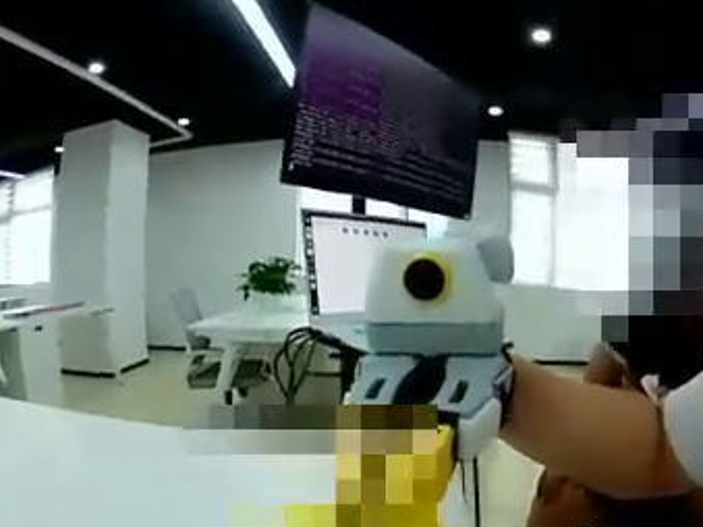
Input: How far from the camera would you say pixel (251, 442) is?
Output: That's 26.6 in.
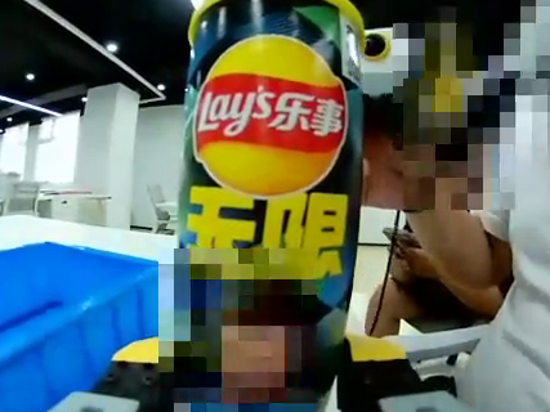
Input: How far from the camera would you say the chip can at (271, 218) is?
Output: That's 2.6 in.
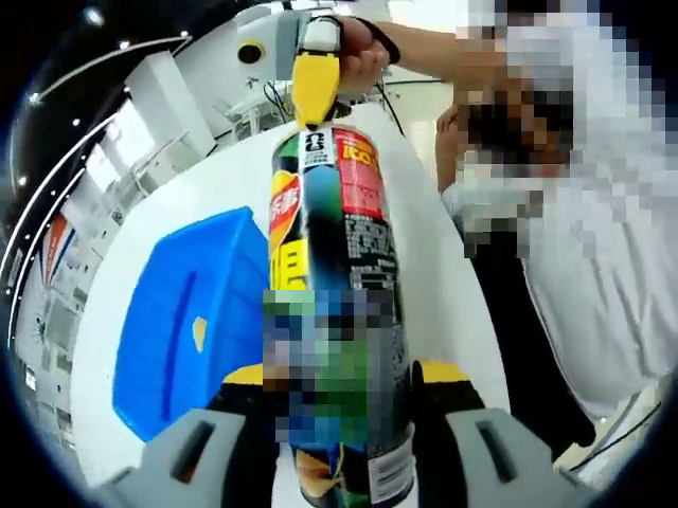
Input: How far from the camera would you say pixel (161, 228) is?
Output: That's 15.9 in.
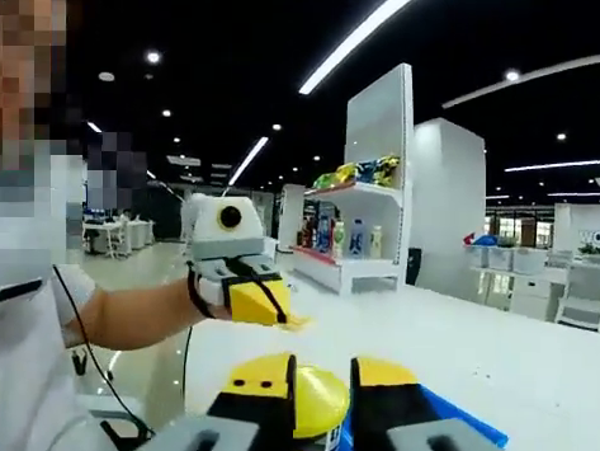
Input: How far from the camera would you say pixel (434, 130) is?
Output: That's 111.4 in.
